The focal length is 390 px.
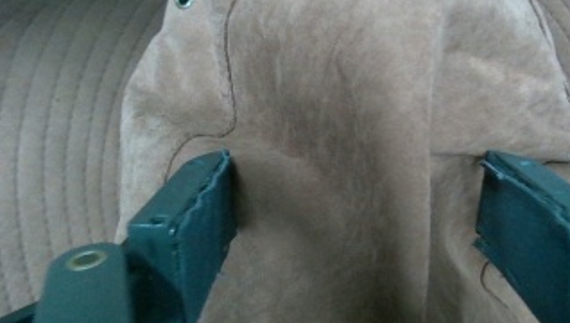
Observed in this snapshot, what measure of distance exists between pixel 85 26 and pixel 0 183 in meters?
0.075

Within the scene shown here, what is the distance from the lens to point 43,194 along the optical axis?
0.589 feet

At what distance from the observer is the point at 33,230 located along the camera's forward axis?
17.9 cm

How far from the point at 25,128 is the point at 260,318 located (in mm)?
139

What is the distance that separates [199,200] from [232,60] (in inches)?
1.52

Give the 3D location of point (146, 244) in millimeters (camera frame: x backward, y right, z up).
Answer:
(-70, -24, -14)

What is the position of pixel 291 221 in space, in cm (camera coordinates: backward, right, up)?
(-9.7, 0.2, -1.5)

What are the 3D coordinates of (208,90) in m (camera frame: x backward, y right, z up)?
(-0.100, -0.019, 0.018)

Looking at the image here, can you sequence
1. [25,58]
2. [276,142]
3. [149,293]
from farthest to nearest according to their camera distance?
[25,58] → [276,142] → [149,293]

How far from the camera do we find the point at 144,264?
0.071 meters

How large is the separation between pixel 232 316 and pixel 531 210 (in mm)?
74

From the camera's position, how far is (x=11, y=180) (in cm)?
17.5

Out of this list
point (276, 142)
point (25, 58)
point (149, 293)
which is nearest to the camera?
point (149, 293)

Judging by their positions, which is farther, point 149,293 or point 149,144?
point 149,144

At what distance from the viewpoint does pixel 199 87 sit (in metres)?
0.101

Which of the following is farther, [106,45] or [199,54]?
[106,45]

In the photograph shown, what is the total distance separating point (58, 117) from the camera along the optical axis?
179 millimetres

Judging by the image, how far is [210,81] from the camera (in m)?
0.100

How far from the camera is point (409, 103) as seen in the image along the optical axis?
0.081 m

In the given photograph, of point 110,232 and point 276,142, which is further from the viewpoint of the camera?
point 110,232

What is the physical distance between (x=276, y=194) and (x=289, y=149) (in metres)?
0.012

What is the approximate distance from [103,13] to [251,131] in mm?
113

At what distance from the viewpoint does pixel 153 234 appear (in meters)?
0.070
